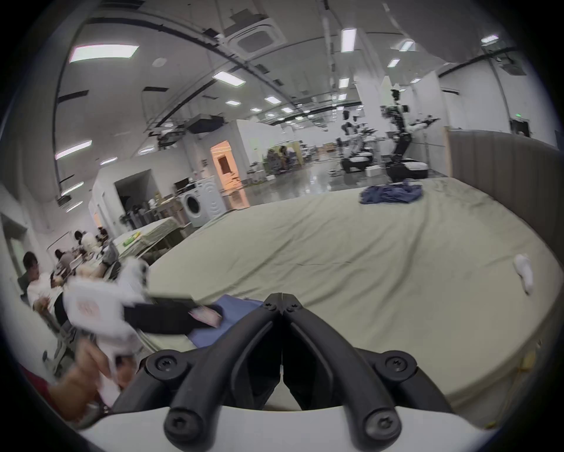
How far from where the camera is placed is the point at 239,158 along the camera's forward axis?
22.820 ft

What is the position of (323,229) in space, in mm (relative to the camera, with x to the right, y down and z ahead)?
(166, 14, 644)

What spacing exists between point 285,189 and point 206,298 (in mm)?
3872

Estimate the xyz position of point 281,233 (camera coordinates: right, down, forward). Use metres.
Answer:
(0.000, 0.032, 0.719)

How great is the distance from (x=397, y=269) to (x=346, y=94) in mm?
8534

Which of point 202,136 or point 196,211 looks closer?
point 196,211

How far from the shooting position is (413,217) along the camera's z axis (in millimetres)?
523

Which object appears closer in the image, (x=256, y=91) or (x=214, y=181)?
(x=214, y=181)

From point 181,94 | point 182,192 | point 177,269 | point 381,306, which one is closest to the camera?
point 381,306

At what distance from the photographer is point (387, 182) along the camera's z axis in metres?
2.439

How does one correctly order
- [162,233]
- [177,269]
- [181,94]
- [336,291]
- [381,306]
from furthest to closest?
[181,94]
[162,233]
[177,269]
[336,291]
[381,306]

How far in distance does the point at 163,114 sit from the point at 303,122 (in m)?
6.141

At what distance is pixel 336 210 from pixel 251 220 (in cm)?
50.7

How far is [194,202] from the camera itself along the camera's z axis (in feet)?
9.315

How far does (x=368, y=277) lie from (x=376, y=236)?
0.196m

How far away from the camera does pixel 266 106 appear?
6605mm

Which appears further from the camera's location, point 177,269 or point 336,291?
point 177,269

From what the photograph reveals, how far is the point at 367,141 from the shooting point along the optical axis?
3.172m

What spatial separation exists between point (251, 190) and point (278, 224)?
16.265ft

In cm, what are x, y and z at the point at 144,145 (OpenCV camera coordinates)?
(-588.8, -344.6, 501.5)

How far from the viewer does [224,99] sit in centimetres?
614.0

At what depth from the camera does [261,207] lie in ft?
4.050

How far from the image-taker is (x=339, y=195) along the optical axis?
3.265ft
